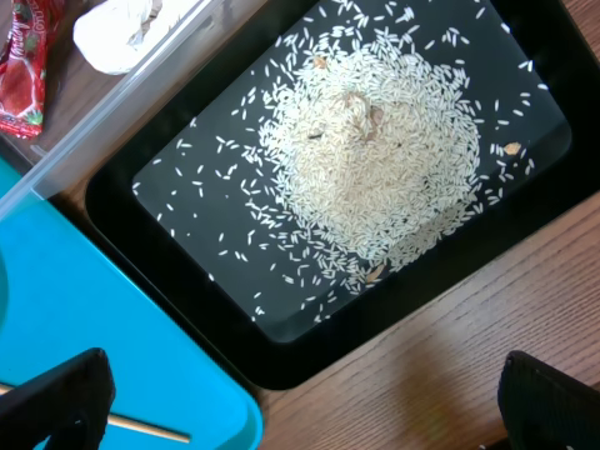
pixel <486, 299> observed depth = 29cm.
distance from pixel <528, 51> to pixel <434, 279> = 15cm.
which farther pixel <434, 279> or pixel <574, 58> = Pixel <434, 279>.
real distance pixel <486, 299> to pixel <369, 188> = 12cm.
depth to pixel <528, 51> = 23cm.
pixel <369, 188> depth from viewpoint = 26cm.
